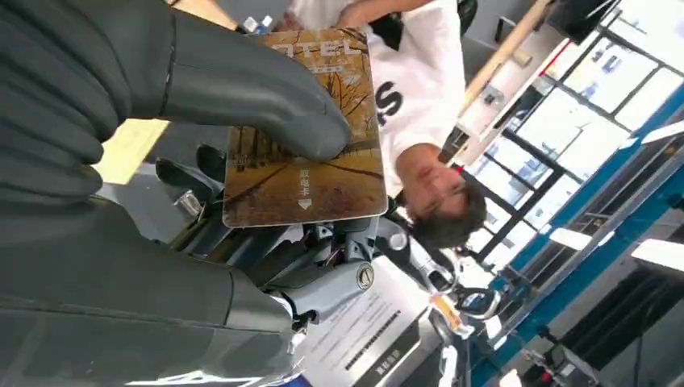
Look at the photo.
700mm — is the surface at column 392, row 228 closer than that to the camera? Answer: nope
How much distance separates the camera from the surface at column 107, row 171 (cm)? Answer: 53.5cm
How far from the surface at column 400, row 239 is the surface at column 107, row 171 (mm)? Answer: 1436mm
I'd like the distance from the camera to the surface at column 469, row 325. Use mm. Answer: 1916mm
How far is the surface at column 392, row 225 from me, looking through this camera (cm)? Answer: 181.5cm
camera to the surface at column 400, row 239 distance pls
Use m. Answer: 1.784m
